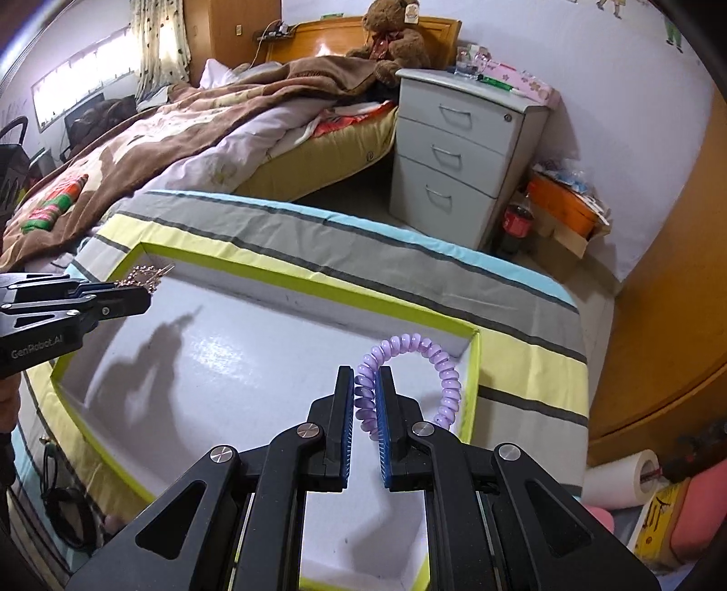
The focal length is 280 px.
how far away is pixel (439, 237) from pixel (513, 259)
In centimetres, please. Just the number.
29.4
how far away is pixel (309, 508) from pixel (333, 70)
In centimetres, please. Just the number.
108.7
how far away is pixel (370, 217) from pixel (367, 192)
In centimetres, please. Just the number.
16.0
Would pixel (349, 493) be more than 9.6 cm from the camera in this shot? Yes or no?
yes
